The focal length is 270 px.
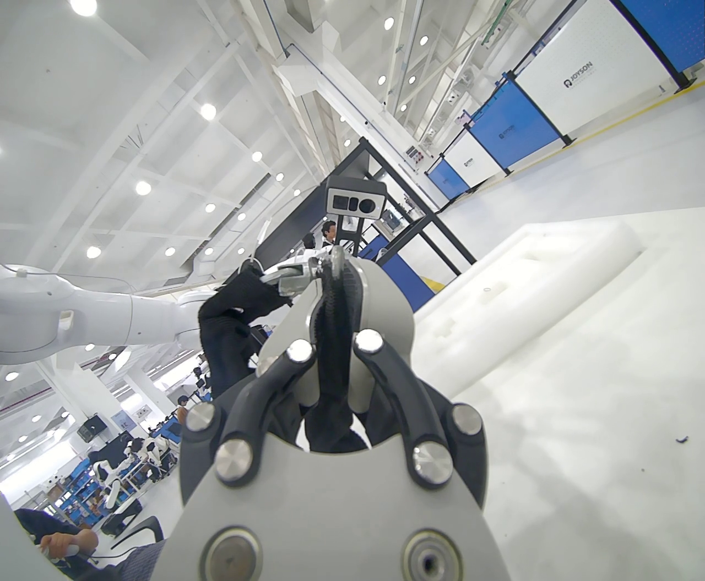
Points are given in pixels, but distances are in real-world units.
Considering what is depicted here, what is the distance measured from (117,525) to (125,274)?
4265 mm

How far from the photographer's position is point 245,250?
7.03 metres

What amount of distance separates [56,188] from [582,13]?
572.8 centimetres

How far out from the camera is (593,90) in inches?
90.84

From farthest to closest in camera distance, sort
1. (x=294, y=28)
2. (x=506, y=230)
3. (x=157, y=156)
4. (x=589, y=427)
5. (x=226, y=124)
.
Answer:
(x=226, y=124) → (x=157, y=156) → (x=294, y=28) → (x=506, y=230) → (x=589, y=427)

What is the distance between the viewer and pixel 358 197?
0.29 meters

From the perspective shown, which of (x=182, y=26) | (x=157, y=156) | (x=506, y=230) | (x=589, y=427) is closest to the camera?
(x=589, y=427)

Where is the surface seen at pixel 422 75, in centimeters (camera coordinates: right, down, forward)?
(197.8, -473.2, 592.1)

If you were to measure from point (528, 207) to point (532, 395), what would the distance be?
287.8 centimetres

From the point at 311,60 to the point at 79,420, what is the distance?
22.222 ft

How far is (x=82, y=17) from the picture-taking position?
6.771ft

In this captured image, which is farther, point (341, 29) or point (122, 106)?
point (341, 29)

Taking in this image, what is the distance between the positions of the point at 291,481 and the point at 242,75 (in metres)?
5.10

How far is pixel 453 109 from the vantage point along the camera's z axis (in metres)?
5.57

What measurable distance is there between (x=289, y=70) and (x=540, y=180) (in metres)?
3.56

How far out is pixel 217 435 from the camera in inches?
2.75

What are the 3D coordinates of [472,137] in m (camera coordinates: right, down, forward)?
(2.149, -2.262, 4.079)

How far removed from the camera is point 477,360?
0.31 meters

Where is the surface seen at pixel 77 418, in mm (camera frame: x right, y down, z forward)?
(-4311, 2326, 4177)

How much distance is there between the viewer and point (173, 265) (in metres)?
6.28

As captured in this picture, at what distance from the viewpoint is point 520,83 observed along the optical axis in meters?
2.92

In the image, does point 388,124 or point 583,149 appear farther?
point 388,124

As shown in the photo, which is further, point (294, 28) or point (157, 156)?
point (157, 156)
